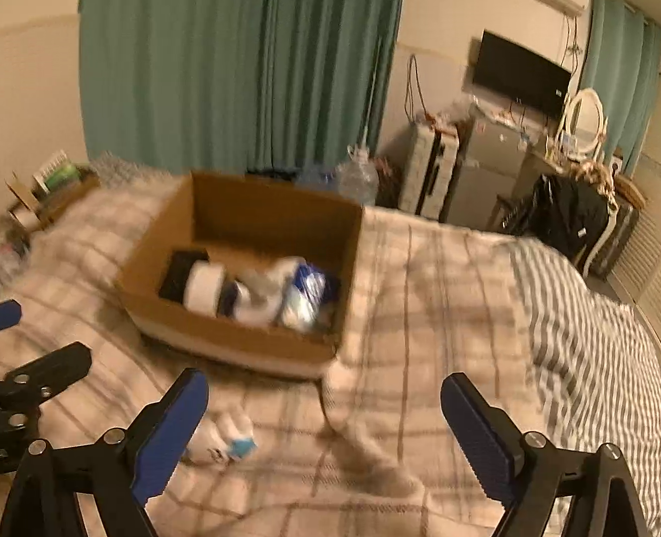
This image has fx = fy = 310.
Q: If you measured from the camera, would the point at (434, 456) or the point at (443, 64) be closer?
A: the point at (434, 456)
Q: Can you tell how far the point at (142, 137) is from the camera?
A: 99.1 cm
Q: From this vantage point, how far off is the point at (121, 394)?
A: 22.7 cm
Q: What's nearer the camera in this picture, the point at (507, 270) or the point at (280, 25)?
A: the point at (507, 270)
